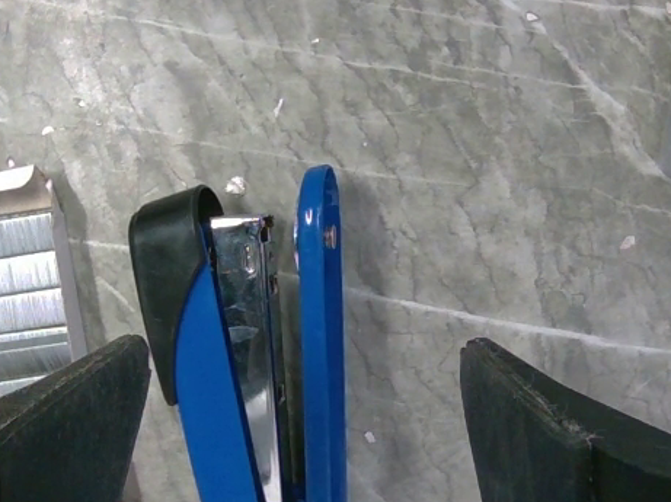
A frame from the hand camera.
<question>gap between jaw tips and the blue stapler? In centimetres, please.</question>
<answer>6.0</answer>
